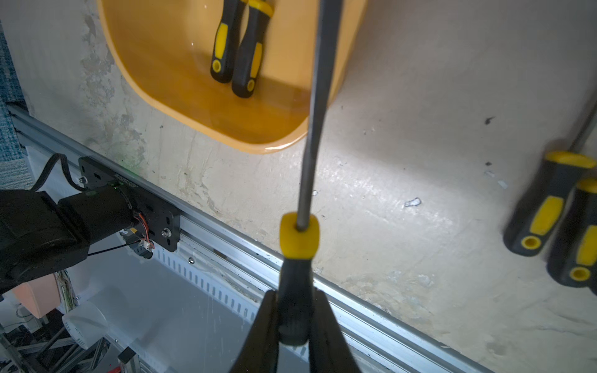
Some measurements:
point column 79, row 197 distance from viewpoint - 26.2 cm
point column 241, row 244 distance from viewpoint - 25.6 cm
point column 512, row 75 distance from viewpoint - 11.8 cm
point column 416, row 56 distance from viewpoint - 13.2 cm
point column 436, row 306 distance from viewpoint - 18.2 cm
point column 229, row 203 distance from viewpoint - 24.2 cm
